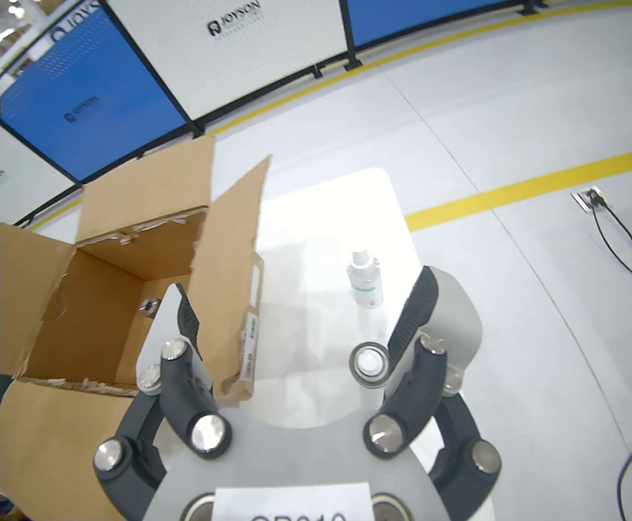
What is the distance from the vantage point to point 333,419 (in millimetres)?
301

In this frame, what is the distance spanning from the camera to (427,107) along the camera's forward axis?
145.6 centimetres

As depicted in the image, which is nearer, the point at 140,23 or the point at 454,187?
the point at 454,187

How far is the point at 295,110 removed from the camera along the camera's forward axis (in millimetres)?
1899

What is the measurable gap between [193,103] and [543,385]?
9.176 feet

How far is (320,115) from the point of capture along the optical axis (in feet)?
5.743

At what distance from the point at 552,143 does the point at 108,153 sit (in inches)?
133.62

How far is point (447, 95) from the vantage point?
4.765 ft

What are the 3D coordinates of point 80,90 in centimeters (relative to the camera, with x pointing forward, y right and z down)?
(175.6, -180.5, -137.1)

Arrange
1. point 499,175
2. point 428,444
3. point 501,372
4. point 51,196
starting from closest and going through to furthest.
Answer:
point 428,444 < point 501,372 < point 499,175 < point 51,196

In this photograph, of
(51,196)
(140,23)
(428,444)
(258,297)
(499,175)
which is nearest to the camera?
(428,444)

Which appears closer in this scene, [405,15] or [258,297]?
[258,297]

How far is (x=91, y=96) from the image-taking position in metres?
1.814

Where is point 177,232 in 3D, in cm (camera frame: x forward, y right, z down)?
(37.1, -20.0, -4.2)

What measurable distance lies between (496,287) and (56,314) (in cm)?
118.5

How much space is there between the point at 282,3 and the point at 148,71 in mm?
1142

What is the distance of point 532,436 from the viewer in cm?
60.9

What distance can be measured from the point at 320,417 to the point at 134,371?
34.3 centimetres

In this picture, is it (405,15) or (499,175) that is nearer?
(499,175)

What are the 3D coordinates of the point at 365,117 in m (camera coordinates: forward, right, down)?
(1.583, 0.404, -0.970)

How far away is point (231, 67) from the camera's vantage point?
72.81 inches

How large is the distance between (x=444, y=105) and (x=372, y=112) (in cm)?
45.2

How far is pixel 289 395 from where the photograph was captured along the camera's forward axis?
1.084ft
